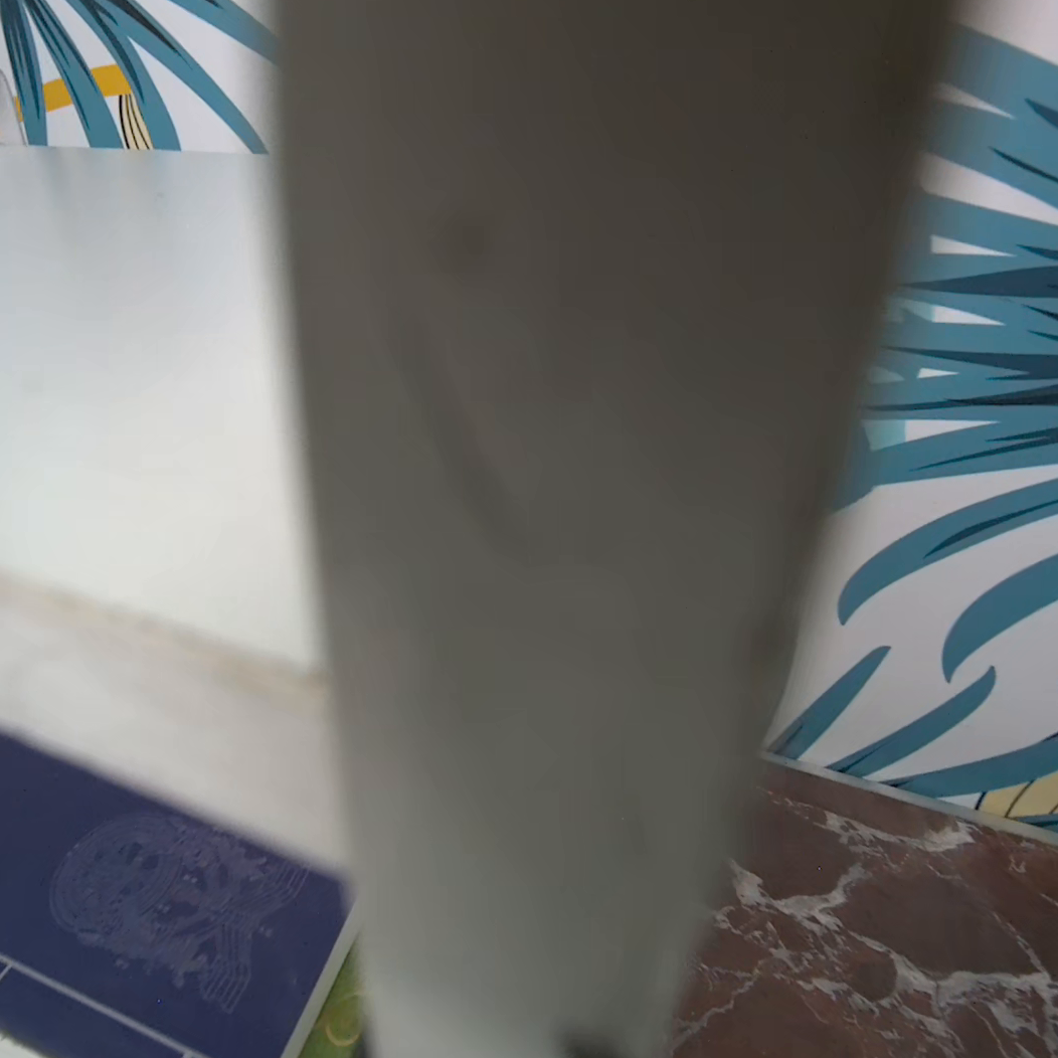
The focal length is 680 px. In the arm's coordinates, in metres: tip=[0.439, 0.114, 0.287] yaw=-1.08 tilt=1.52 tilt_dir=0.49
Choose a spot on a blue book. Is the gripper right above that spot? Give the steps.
Blue book: pixel (109, 926)
Where the gripper would land: below the image
Error right in the image ≈ -0.090 m
Error up in the image ≈ 0.042 m
Image right, in the arm's axes = (cos(yaw), sin(yaw)) = (cos(-1.08), sin(-1.08)) = (0.471, -0.882)
Image up, in the arm's axes = (-sin(yaw), cos(yaw)) = (0.882, 0.471)
Move = error right * image right + error up * image up = -0.090 * (0.471, -0.882) + 0.042 * (0.882, 0.471) = (-0.005, 0.099) m
New position = tip + move = (0.439, 0.114) + (-0.005, 0.099) = (0.434, 0.213) m
Length of the move = sqrt((-0.005)^2 + 0.099^2) = 0.099 m
Lined up (within 0.02 m)? 0.099 >= 0.02, so no
